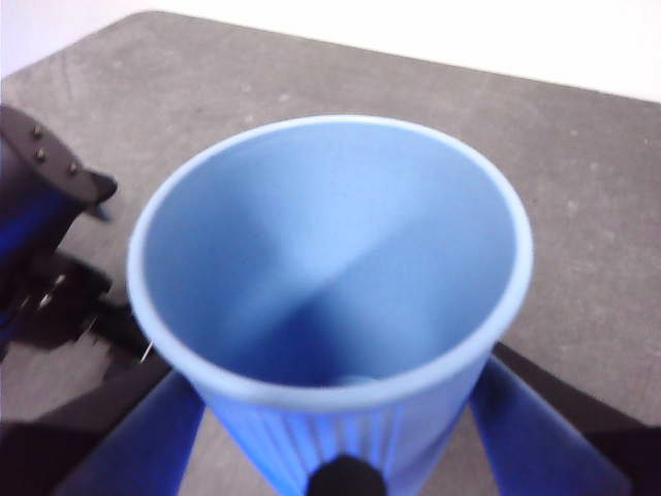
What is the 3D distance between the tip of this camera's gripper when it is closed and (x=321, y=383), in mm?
40

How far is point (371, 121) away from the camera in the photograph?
108mm

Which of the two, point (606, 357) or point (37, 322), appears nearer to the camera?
point (37, 322)

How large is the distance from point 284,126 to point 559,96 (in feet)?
2.207

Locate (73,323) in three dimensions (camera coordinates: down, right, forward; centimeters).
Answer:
(5.0, -17.0, 30.1)

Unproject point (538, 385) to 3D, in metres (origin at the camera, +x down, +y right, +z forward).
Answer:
(0.029, 0.041, 0.096)

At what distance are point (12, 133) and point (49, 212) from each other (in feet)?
0.136

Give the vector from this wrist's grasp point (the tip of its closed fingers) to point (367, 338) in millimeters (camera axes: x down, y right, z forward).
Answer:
(4, 9, 18)

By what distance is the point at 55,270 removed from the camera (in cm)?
27.6

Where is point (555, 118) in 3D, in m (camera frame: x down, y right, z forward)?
(-0.172, 0.290, 0.628)

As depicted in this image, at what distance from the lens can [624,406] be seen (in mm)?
353

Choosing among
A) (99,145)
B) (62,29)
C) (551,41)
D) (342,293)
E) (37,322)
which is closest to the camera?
(342,293)

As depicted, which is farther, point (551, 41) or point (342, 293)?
point (551, 41)

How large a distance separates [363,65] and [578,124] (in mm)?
331

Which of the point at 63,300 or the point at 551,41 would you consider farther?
the point at 551,41

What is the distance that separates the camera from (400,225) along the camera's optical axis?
121 millimetres

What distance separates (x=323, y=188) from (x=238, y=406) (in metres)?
0.067

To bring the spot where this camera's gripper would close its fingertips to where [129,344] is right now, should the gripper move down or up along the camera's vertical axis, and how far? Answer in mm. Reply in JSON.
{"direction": "down", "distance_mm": 45}

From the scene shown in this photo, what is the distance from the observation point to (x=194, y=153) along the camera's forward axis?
58.6 centimetres

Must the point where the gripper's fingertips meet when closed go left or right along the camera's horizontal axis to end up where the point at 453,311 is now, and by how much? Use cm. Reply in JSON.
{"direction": "right", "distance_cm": 2.8}

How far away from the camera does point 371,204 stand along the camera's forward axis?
0.122m

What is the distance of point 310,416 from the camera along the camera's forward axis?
6.3 cm

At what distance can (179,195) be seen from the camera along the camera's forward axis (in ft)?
0.318

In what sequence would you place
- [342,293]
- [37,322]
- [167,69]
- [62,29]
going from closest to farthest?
[342,293]
[37,322]
[167,69]
[62,29]

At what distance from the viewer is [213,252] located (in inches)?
4.34
